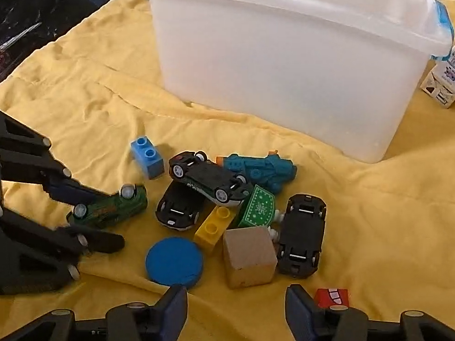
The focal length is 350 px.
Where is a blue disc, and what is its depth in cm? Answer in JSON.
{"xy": [174, 261], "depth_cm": 22.7}
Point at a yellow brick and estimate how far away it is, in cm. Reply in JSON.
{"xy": [213, 226], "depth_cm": 23.3}
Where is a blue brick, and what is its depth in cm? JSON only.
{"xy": [147, 156], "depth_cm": 27.0}
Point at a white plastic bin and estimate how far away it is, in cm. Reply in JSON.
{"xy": [287, 54], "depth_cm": 25.1}
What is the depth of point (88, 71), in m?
0.370
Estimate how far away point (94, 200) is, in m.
0.233
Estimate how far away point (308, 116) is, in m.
0.291
